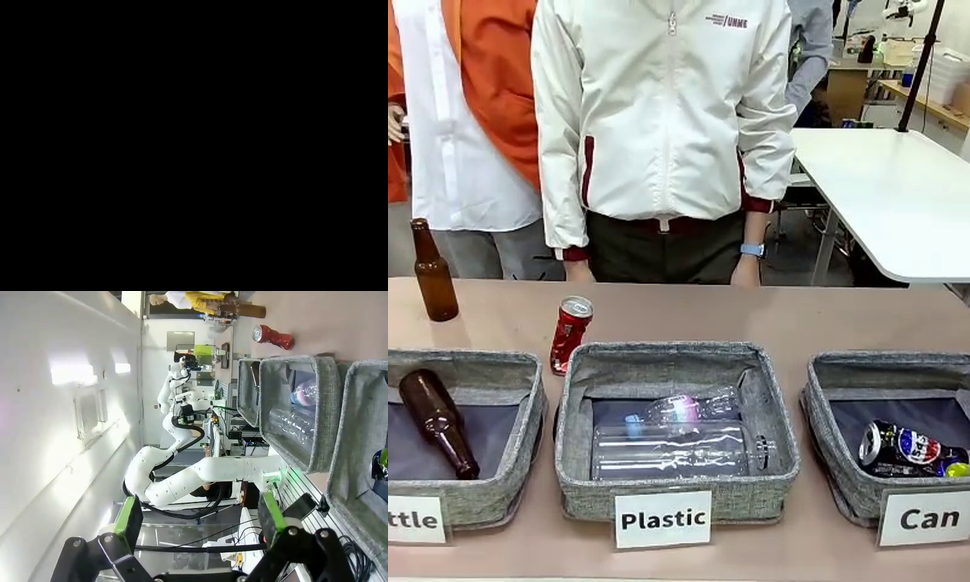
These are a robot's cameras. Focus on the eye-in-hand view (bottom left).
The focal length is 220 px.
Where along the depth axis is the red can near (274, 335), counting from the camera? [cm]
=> 53.6 cm.
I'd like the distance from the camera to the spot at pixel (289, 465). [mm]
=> 865 mm.
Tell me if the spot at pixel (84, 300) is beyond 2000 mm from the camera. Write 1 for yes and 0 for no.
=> 1
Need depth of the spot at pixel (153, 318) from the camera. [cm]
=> 533.8 cm.
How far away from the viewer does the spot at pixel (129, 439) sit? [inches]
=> 190.9 in.
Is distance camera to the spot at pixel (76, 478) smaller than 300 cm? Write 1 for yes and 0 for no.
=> 1
